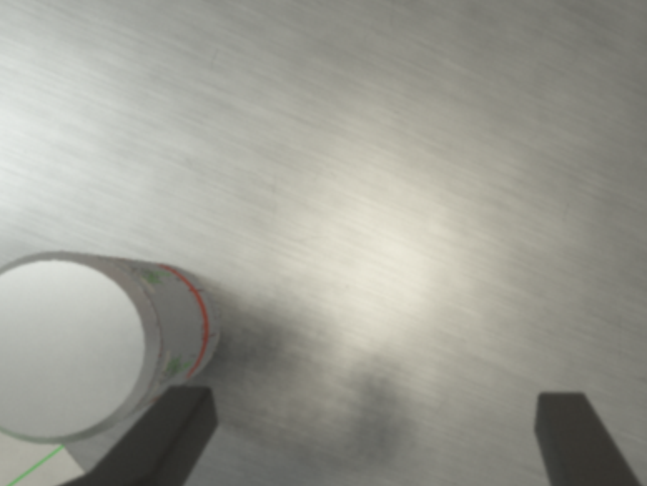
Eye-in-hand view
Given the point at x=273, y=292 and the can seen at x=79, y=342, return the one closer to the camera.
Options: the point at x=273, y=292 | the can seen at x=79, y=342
the can seen at x=79, y=342

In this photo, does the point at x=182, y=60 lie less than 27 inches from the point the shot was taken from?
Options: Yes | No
Yes

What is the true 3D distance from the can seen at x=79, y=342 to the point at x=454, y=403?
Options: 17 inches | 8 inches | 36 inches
8 inches

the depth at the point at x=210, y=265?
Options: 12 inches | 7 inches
12 inches

